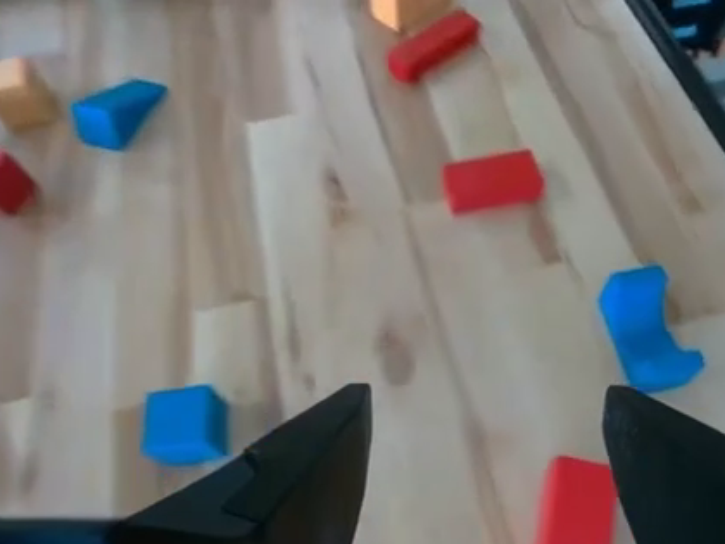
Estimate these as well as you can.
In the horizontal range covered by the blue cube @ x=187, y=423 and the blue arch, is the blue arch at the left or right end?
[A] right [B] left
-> A
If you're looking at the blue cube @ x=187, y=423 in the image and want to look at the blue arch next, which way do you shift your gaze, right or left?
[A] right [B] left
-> A
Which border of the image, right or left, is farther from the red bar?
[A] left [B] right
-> A
